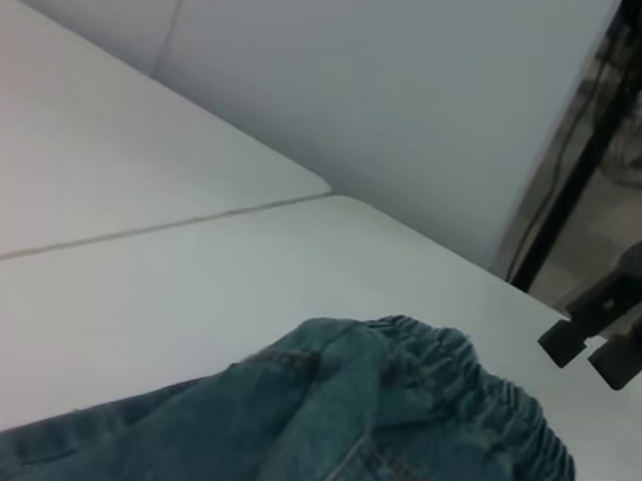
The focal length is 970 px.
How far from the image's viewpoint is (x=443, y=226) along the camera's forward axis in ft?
2.857

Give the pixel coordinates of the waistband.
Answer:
[497,403]

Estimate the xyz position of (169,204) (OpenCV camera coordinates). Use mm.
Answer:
(-105, -25, 679)

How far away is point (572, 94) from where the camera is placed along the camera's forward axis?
81.1cm

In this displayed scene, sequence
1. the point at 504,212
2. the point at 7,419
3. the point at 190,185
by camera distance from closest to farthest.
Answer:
1. the point at 7,419
2. the point at 190,185
3. the point at 504,212

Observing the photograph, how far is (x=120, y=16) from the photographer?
38.25 inches

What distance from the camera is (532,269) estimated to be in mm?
1724

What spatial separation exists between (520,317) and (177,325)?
0.321 m

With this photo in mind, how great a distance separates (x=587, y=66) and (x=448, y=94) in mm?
120

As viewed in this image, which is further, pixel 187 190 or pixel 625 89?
pixel 625 89

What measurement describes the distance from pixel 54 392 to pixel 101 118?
396 mm

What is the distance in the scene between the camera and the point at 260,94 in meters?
0.924

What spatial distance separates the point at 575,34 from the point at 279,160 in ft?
0.914

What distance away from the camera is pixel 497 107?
2.739 feet

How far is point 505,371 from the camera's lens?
640mm

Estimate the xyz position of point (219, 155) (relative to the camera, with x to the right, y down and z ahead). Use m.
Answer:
(-0.086, -0.072, 0.824)

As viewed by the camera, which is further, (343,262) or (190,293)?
(343,262)

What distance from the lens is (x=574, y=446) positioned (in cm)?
57.9
